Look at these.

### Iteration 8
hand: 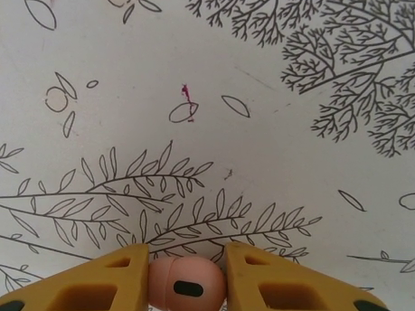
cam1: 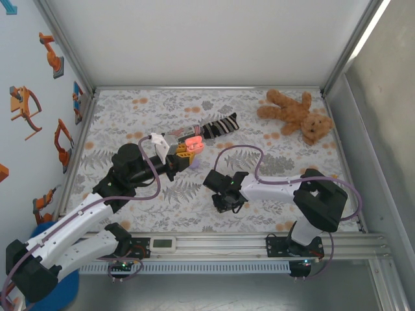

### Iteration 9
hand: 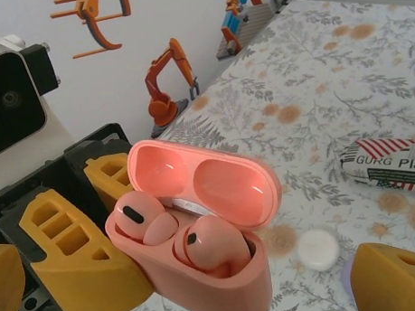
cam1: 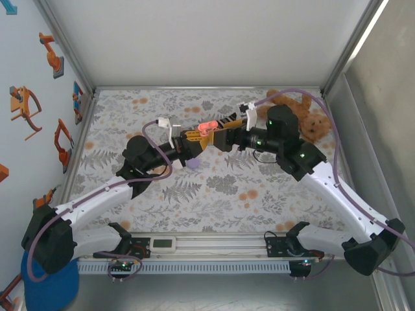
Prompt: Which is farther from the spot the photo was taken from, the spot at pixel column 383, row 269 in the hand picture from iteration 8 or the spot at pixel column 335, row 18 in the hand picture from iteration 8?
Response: the spot at pixel column 383, row 269 in the hand picture from iteration 8

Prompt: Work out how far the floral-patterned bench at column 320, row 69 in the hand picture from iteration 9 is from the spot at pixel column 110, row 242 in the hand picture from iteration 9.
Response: around 0.582 m

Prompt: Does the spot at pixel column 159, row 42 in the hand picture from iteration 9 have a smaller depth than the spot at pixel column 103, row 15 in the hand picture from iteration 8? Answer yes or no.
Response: no

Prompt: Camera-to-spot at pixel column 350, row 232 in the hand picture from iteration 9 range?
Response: around 0.442 m

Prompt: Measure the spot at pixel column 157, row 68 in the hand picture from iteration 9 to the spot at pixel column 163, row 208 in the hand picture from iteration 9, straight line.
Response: around 0.694 m

